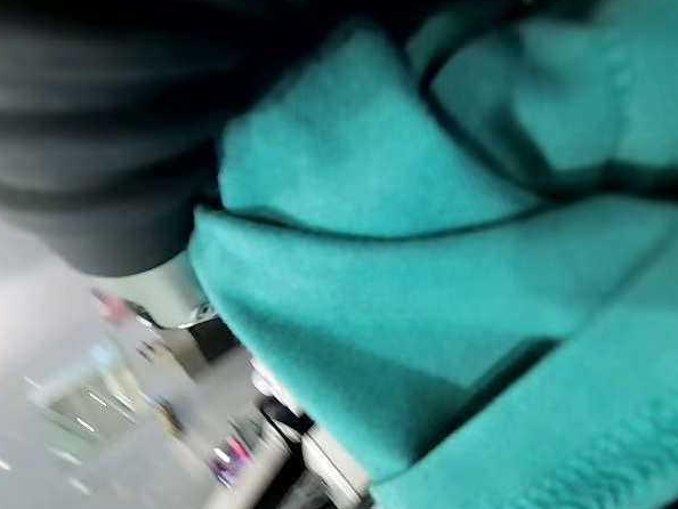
Along the camera's viewing axis, the spot at pixel <518, 452> is 6.1 cm out.
The depth at the spot at pixel <449, 77> is 6.3 cm.
Measured from the camera, the spot at pixel <298, 136> is 6.7 cm away.
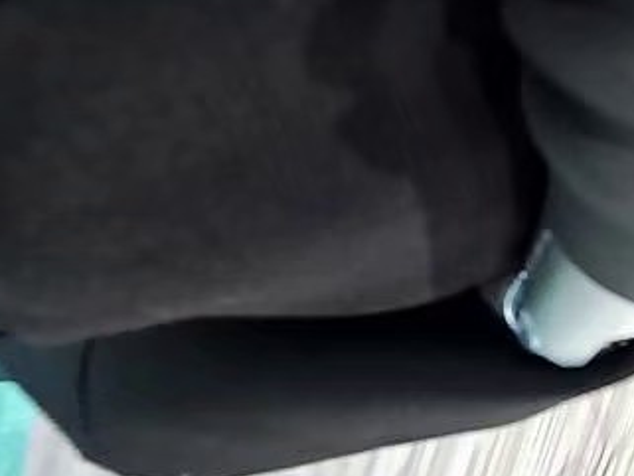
Along the camera's viewing axis, the spot at pixel <421, 95> is 9.2 cm out.
The depth at the spot at pixel <91, 14> is 9.1 cm.
Measured from the camera, the spot at pixel <317, 66> is 9.1 cm away.
